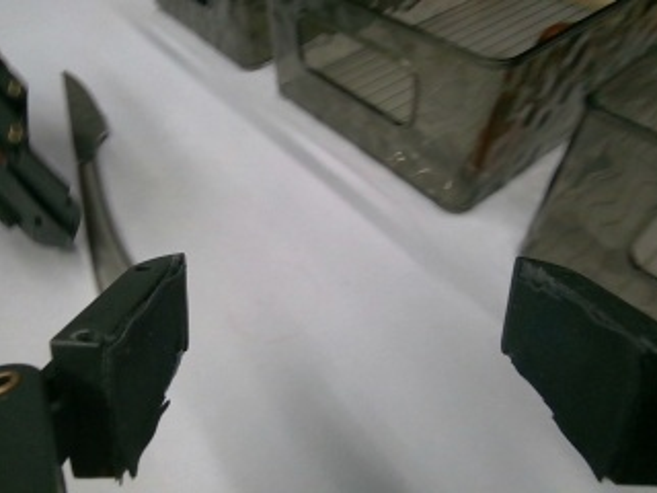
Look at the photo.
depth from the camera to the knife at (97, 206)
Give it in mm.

222 millimeters.

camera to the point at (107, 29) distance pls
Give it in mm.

353 millimeters.

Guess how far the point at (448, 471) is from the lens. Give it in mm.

144 millimeters.

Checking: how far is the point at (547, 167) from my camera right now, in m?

0.232 meters.

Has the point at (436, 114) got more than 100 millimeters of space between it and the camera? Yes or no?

Yes.

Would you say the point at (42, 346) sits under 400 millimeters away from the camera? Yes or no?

Yes.

